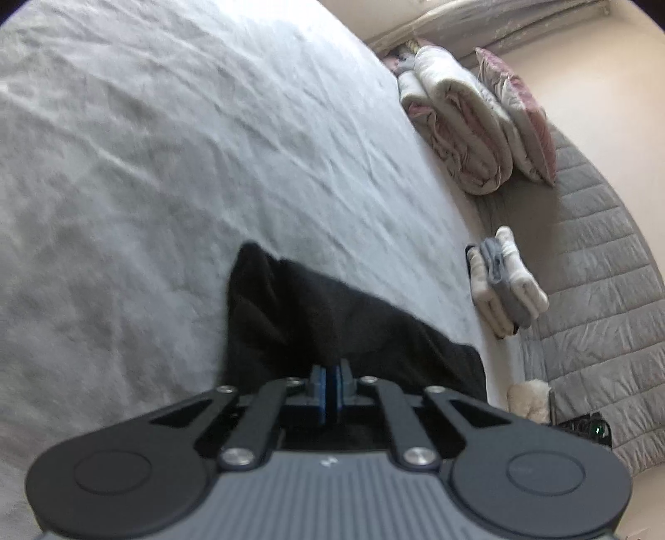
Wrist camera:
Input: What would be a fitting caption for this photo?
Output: A gripper reaches toward a dark cloth lying on a bed with a pale grey sheet.
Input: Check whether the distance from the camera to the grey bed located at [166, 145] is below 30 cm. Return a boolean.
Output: true
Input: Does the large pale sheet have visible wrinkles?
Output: Yes, creases and wrinkles can be seen across the sheet.
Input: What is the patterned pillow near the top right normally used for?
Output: It is normally used to support a person's head while they rest or sleep.
